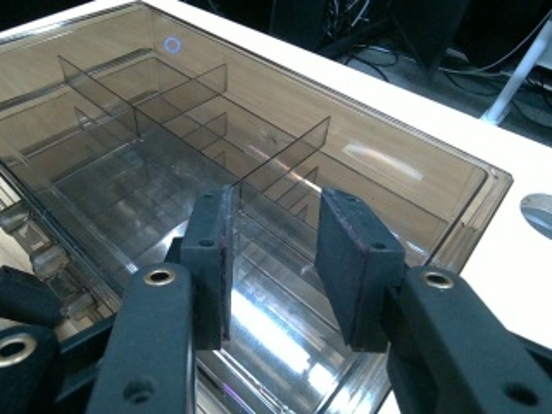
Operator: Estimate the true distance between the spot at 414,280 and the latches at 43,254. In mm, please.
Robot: 114 mm
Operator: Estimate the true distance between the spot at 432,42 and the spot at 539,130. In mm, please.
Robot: 546 mm
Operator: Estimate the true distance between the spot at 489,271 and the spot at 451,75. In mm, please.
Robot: 1680 mm
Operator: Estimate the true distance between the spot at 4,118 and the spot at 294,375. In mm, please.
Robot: 204 mm
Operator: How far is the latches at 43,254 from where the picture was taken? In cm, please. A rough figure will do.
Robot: 12 cm
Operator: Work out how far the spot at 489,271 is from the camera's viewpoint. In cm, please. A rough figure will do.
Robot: 24 cm
